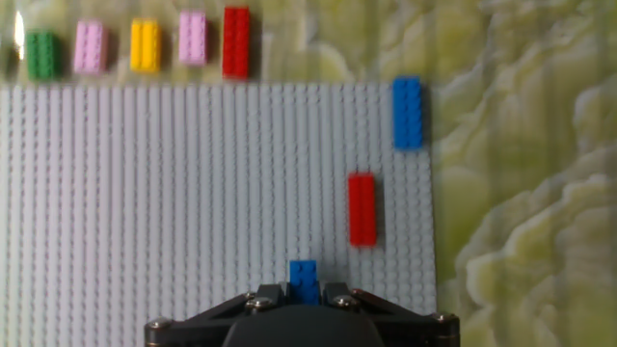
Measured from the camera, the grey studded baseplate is 28.3 centimetres away.
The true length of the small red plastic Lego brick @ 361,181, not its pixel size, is 4.6 centimetres.
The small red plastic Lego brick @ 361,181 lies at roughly 27.6 centimetres from the camera.
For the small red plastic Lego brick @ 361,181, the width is 1.6 centimetres.
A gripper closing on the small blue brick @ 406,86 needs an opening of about 1.7 centimetres.
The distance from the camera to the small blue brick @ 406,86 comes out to 28.1 centimetres.
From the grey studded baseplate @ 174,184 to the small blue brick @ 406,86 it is 16.3 centimetres.
